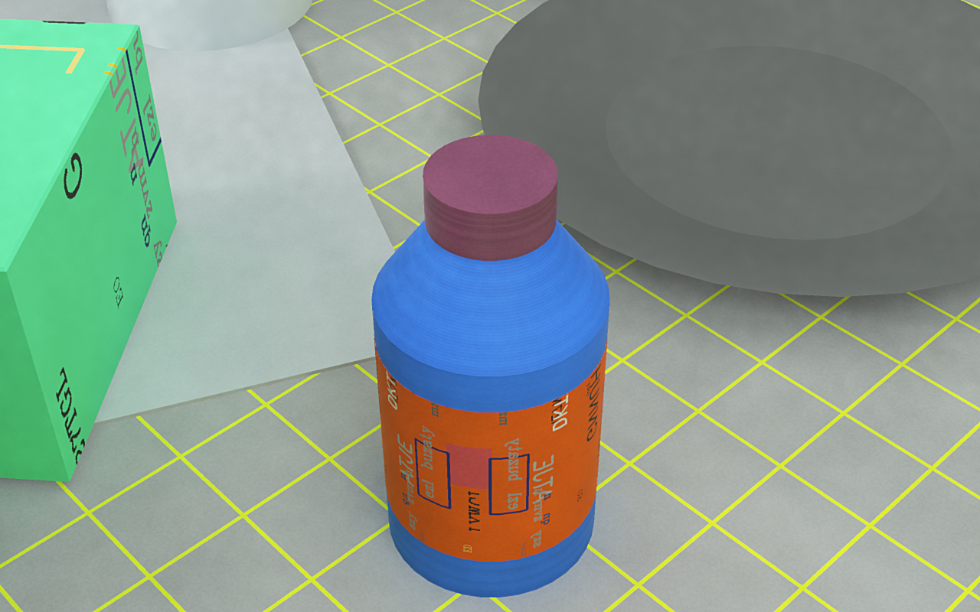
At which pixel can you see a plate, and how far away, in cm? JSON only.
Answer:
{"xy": [757, 135], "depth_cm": 51.6}

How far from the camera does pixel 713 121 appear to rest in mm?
524

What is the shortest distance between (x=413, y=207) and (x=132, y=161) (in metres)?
0.104

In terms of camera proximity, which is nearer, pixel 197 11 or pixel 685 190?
pixel 685 190

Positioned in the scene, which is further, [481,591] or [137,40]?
[137,40]

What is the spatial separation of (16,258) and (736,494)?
0.665 ft

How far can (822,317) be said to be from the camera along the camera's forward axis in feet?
1.461

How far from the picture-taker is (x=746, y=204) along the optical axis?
1.588 ft

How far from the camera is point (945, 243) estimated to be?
0.454m

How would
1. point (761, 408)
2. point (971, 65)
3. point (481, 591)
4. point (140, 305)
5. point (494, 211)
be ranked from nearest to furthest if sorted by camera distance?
point (494, 211) → point (481, 591) → point (761, 408) → point (140, 305) → point (971, 65)

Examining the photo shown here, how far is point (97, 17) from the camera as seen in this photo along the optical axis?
0.589 metres

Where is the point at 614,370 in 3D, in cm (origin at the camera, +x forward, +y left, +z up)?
(42.7, -3.8, -2.0)

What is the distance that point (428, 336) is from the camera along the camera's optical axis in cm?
31.2

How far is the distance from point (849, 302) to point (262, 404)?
19.1cm

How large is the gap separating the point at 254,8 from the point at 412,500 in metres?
0.284

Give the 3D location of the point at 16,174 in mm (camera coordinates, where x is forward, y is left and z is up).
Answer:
(369, 126, 35)

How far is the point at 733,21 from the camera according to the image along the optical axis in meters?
0.571

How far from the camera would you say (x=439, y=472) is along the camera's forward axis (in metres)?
0.335
